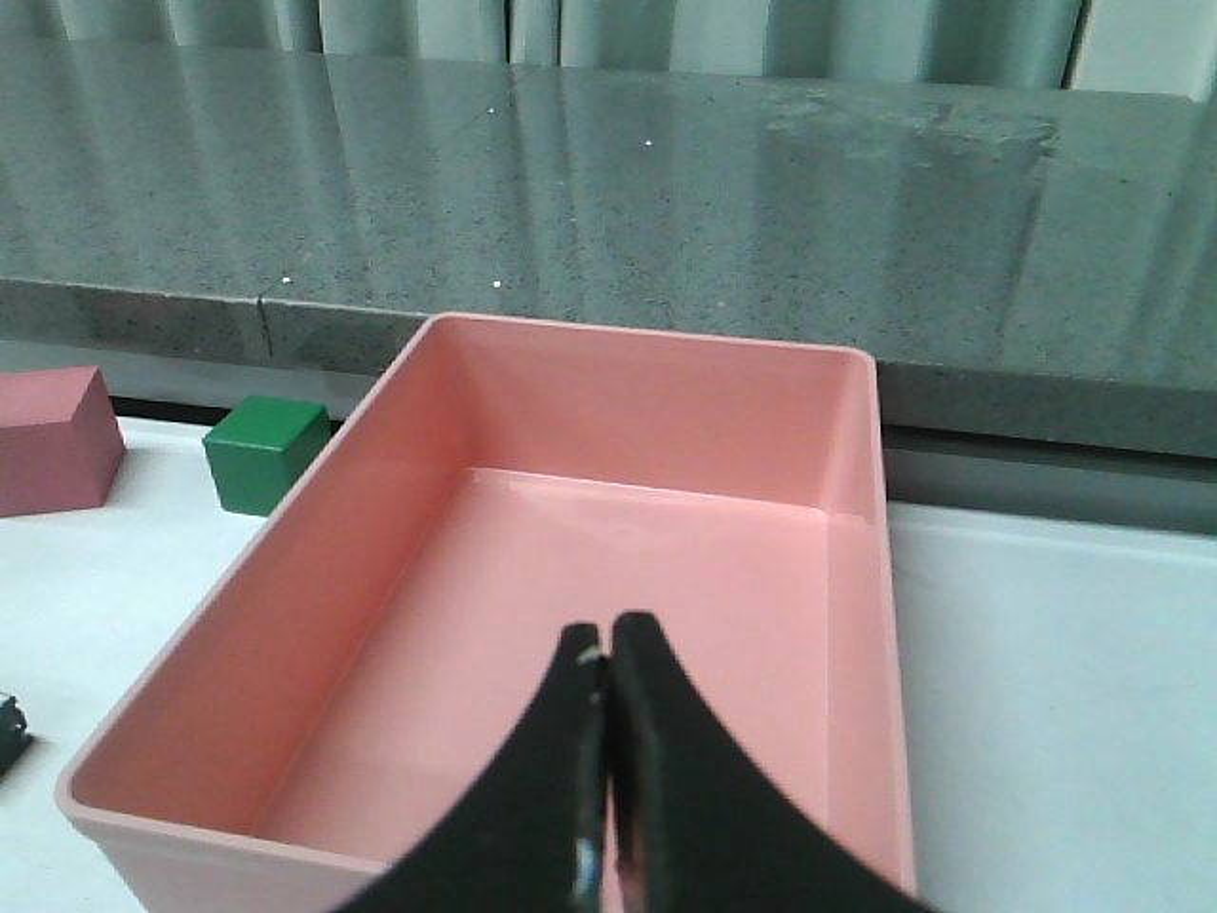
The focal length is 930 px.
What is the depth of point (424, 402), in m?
0.501
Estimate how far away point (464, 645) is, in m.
0.443
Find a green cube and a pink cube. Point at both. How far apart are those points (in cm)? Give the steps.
Green cube: pixel (269, 438), depth ≈ 50.8 cm
Pink cube: pixel (61, 438), depth ≈ 50.8 cm
Gap across the image ≈ 11.1 cm
Depth gap = 50.8 - 50.8 = 0.0 cm
Straight-line distance = √(gap across the image² + depth gap²) = √(11.1² + 0.0²) = 11.1 cm
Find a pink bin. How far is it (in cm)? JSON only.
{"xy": [535, 476], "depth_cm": 55.6}
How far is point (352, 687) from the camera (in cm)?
42.2
